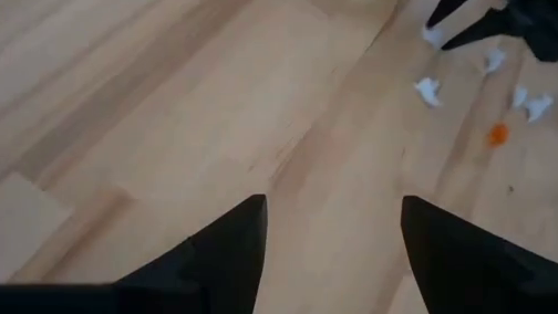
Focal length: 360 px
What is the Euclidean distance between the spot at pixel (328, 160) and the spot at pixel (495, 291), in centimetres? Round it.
25cm
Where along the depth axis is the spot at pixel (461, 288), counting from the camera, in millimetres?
72mm
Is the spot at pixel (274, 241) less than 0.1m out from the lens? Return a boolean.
false
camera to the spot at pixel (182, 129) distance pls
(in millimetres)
271mm
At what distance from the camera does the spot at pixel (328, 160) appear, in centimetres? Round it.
31cm
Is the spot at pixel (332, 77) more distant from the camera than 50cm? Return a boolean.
false
